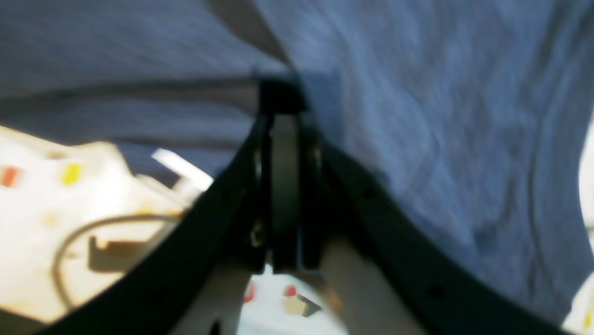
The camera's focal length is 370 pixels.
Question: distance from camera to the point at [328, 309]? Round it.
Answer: About 7 inches from the camera.

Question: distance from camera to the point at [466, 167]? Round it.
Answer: About 7 inches from the camera.

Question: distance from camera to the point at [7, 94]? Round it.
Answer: About 6 inches from the camera.

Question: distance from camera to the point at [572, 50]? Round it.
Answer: About 8 inches from the camera.

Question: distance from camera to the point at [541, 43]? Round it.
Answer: About 8 inches from the camera.

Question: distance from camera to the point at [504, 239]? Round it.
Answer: About 7 inches from the camera.

